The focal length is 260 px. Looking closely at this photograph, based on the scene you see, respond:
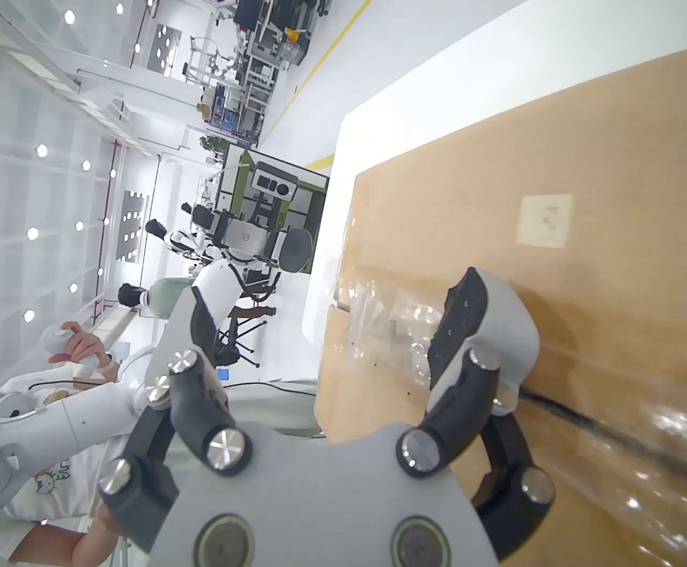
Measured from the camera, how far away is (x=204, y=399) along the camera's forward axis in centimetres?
6.8

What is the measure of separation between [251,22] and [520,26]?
450.2 cm

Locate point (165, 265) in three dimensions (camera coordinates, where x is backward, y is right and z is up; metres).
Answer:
(-5.433, -3.534, 0.144)

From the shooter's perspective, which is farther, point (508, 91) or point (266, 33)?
point (266, 33)

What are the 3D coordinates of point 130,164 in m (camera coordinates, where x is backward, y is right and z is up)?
(-5.228, -4.213, 2.274)

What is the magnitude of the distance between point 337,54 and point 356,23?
0.32 m

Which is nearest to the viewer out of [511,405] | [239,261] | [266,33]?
[511,405]

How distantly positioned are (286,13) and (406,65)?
2.91 metres

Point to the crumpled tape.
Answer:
(377, 323)

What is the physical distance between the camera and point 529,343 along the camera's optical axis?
0.07 meters

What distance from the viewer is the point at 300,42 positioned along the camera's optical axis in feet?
11.11

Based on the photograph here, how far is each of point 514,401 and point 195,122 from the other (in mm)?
5885

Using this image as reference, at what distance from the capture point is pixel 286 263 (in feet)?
1.11

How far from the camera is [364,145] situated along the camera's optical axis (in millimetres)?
536

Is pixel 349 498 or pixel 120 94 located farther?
pixel 120 94

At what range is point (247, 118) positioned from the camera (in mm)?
4764

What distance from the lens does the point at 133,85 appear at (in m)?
4.06

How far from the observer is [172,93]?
430.3 centimetres
